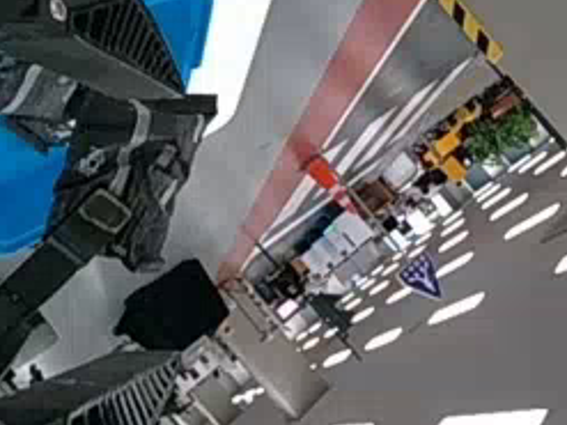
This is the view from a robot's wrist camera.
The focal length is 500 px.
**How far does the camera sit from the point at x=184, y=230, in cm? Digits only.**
442.7

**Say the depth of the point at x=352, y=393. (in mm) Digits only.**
6340

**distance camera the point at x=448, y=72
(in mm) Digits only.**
6270

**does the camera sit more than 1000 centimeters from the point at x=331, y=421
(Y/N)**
N

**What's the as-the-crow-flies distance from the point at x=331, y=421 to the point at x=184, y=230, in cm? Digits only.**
324.3

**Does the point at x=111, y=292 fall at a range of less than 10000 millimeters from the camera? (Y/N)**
Y

